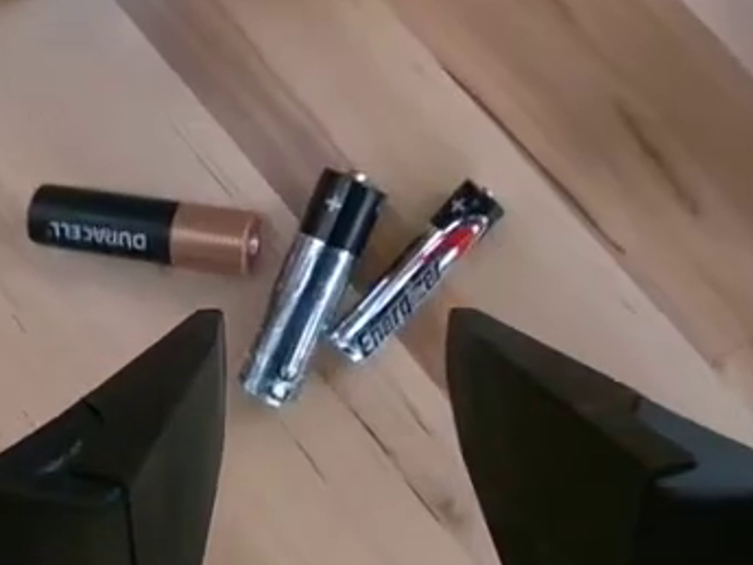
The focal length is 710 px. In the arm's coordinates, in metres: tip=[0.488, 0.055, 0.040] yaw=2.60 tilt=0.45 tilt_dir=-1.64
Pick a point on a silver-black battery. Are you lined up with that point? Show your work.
Silver-black battery: pixel (345, 201)
Where the gripper would land: (368, 317)
Gap right in the picture ≈ -0.004 m
Gap up in the picture ≈ 0.023 m
Picture right, in the arm's axes = (cos(yaw), sin(yaw)) = (cos(2.60), sin(2.60)) = (-0.857, 0.516)
Picture up, in the arm's axes = (-sin(yaw), cos(yaw)) = (-0.516, -0.857)
Move = gap right × picture right + gap up × picture up = -0.004 × (-0.857, 0.516) + 0.023 × (-0.516, -0.857) = (-0.008, -0.022) m
Target = tip + move = (0.488, 0.055) + (-0.008, -0.022) = (0.480, 0.033) m
Length of the move = √((-0.008)² + (-0.022)²) = 0.023 m
Lined up (within 0.02 m)? 0.023 ≥ 0.02, so no
